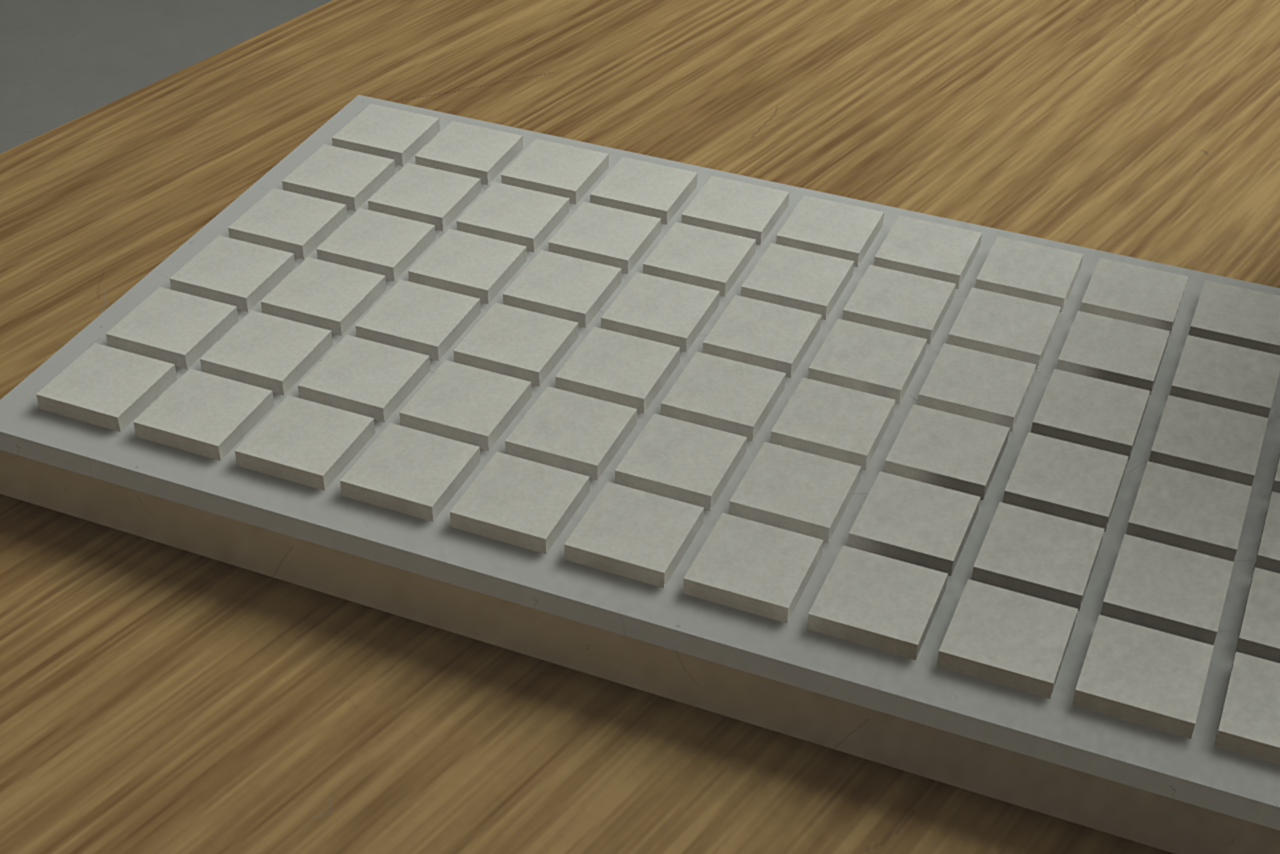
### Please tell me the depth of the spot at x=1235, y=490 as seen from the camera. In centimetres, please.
roughly 28.1 cm

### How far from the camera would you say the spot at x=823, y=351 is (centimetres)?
roughly 31.0 cm

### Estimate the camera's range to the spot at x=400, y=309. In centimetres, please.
roughly 31.9 cm

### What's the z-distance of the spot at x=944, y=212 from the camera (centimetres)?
roughly 38.0 cm

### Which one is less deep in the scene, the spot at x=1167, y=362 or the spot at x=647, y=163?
the spot at x=1167, y=362

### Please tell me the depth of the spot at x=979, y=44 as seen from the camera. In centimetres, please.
roughly 44.3 cm

